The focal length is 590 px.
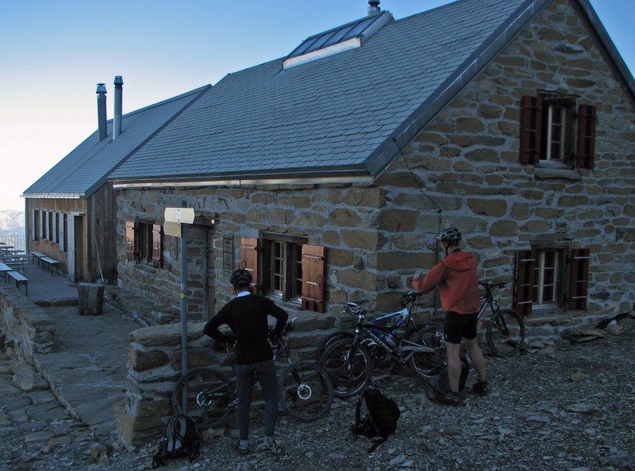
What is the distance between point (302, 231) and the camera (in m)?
8.46

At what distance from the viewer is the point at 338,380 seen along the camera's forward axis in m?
6.55

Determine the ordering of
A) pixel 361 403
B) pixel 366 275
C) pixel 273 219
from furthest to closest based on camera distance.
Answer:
pixel 273 219 > pixel 366 275 > pixel 361 403

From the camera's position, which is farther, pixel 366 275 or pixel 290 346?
pixel 366 275

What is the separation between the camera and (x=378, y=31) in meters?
12.2

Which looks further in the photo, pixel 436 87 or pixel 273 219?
pixel 273 219

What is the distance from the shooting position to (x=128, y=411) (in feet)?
18.8

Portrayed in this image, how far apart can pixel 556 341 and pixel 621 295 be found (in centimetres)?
172

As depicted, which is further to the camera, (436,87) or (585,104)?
(585,104)

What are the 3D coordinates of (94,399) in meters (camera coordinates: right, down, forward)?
(-2.90, 2.12, 7.59)

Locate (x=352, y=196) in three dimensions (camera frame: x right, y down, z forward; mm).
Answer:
(444, -505, 7535)

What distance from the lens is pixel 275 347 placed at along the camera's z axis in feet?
19.3

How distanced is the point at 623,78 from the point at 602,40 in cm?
76

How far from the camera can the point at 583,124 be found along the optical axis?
8984 millimetres

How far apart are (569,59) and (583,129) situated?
109 centimetres

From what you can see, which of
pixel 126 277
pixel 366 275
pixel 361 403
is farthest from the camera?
pixel 126 277

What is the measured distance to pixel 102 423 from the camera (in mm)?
6719

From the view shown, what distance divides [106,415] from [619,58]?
9.06m

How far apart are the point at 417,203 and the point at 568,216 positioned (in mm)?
2963

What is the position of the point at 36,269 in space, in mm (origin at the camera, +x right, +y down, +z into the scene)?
(-10529, 1266, 21984)

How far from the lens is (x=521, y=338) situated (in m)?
8.10

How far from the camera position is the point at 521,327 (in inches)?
320

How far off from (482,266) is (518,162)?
162cm
